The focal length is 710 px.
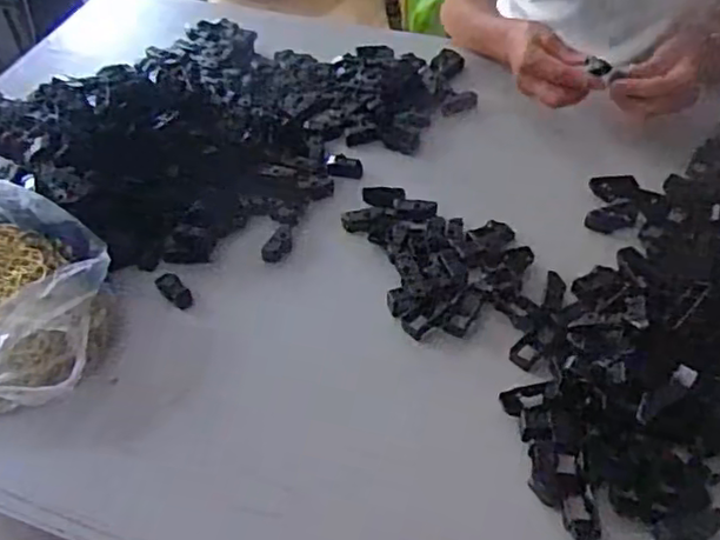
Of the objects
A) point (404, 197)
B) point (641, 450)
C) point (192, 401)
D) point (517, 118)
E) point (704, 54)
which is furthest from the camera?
point (704, 54)

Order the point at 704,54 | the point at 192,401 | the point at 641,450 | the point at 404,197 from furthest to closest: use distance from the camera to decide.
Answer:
1. the point at 704,54
2. the point at 404,197
3. the point at 192,401
4. the point at 641,450

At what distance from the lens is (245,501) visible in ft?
1.904

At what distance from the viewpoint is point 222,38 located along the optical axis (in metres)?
0.991

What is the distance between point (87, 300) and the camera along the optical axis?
62.7 centimetres

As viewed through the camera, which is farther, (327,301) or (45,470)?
(327,301)

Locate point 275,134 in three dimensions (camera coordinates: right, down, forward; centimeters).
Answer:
(-9.5, -15.1, 80.9)

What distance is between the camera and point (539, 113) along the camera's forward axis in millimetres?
887

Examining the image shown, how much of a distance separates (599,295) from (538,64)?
27.8cm

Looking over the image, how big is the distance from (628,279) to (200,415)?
0.413 metres

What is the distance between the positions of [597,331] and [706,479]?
0.147 metres

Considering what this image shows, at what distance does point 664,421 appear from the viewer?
22.03 inches

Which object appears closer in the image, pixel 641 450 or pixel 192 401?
pixel 641 450

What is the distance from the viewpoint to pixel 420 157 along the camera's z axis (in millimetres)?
825

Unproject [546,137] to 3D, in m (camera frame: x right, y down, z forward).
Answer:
(0.215, -0.153, 0.847)

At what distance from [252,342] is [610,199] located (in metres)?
0.404

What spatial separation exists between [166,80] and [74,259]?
0.791 ft

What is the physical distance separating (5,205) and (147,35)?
18.37 inches

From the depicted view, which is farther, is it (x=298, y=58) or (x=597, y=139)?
(x=298, y=58)

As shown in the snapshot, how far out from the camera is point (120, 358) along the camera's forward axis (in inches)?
24.42

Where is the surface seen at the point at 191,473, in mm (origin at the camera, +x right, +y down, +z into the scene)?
(-144, 173, 589)

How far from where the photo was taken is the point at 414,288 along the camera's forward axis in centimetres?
67.4

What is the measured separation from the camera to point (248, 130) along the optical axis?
80.0cm
